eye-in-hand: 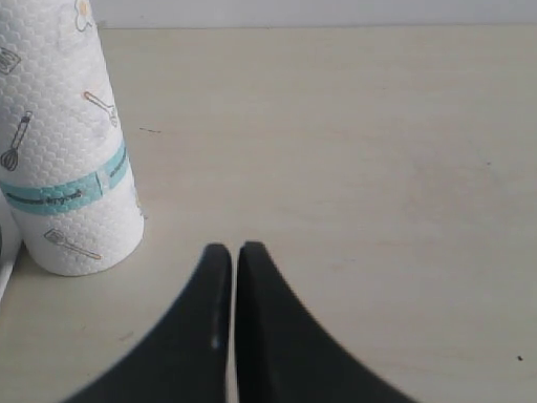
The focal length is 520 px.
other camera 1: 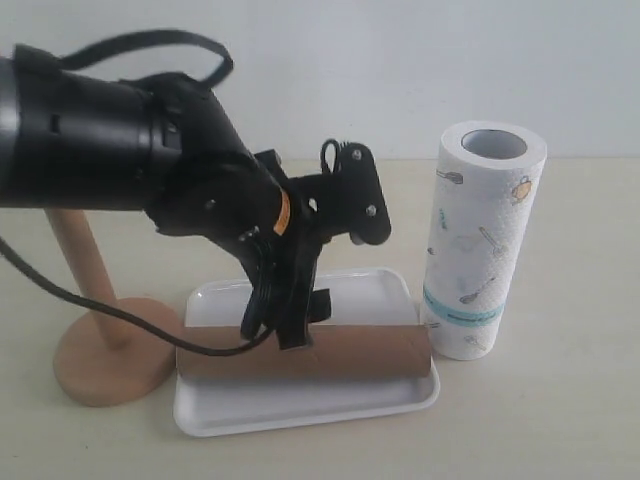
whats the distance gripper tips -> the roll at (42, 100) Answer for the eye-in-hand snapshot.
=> 18.7 cm
